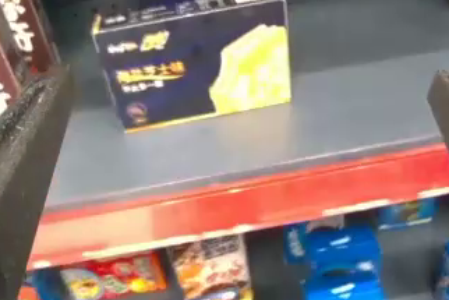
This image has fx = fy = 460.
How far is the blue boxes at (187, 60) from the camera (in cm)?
37.8
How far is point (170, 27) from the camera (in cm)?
35.5
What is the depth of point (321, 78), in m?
0.44
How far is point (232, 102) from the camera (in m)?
0.40
